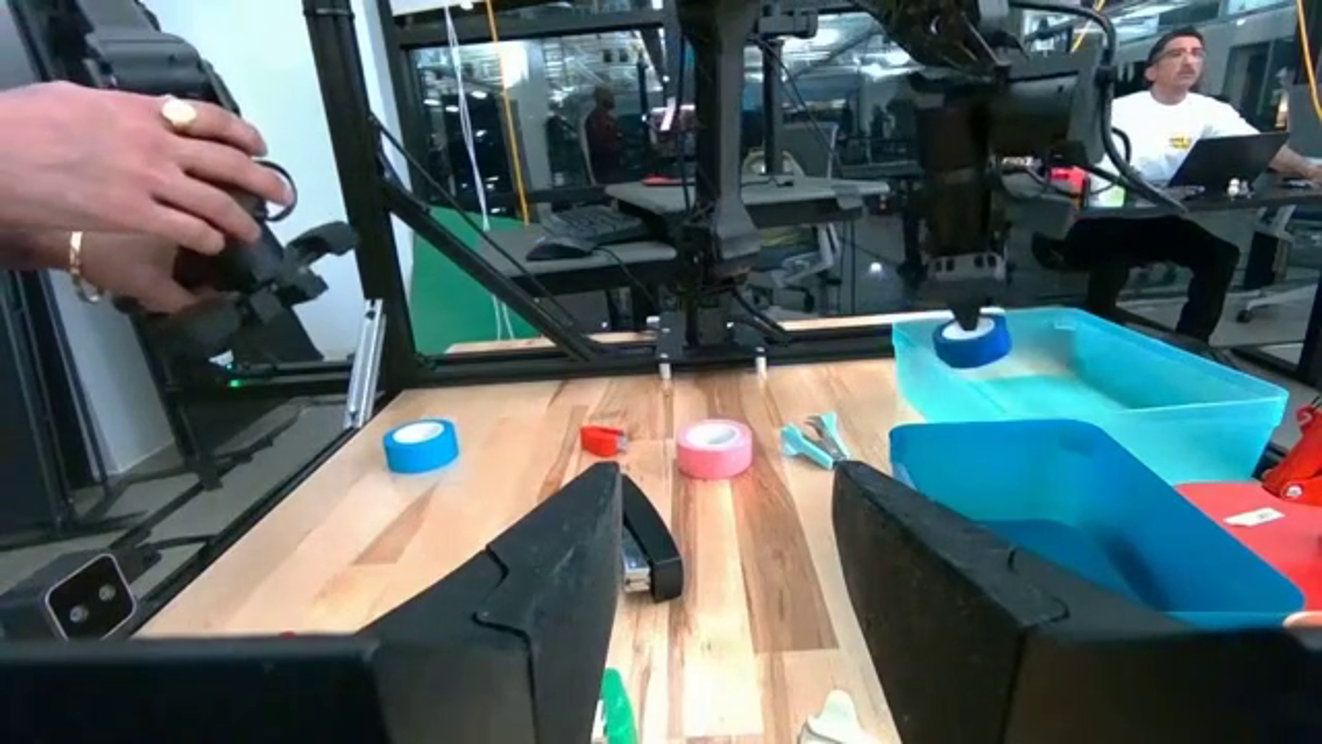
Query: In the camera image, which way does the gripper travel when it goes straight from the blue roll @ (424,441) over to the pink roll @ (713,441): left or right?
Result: right
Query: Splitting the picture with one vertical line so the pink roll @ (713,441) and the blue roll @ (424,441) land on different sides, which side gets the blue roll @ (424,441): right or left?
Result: left
